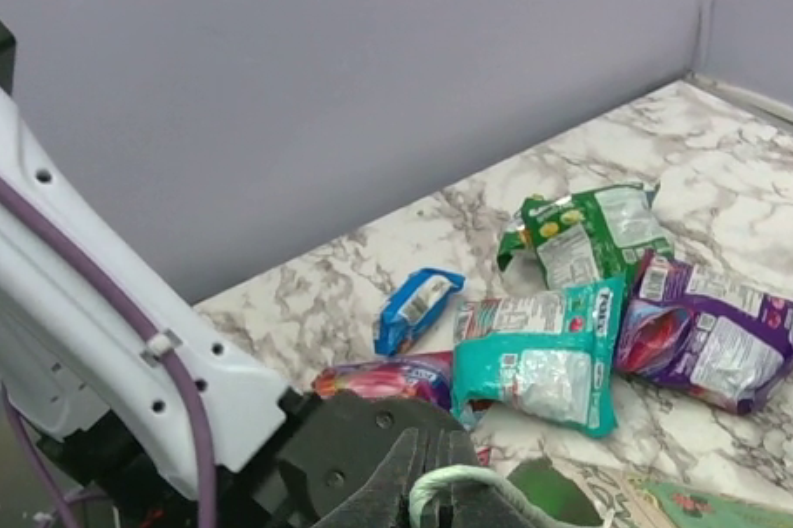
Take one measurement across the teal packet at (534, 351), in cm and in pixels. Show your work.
Actual size ≈ 13.2 cm
Opposite edges: (455, 345), (612, 357)
Size in pixels = √((612 - 455)² + (357 - 345)²) = 157 px
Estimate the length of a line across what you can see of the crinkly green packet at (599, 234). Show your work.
Actual size ≈ 15.0 cm
Opposite edges: (499, 250), (659, 225)
Size in pixels = √((659 - 499)² + (250 - 225)²) = 162 px
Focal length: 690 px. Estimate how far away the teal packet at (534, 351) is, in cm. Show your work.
Depth = focal length · actual size / size in pixels = 690 · 13.2 / 157 = 58.0 cm
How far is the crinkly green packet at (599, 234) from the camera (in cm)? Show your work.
Depth = focal length · actual size / size in pixels = 690 · 15.0 / 162 = 63.9 cm
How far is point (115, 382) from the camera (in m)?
0.270
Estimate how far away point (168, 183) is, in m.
0.730
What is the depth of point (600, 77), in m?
0.878
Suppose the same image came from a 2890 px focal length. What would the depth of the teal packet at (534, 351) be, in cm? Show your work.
Depth = focal length · actual size / size in pixels = 2890 · 13.2 / 157 = 243.0 cm
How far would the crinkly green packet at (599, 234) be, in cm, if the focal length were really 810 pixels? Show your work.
Depth = focal length · actual size / size in pixels = 810 · 15.0 / 162 = 75.0 cm
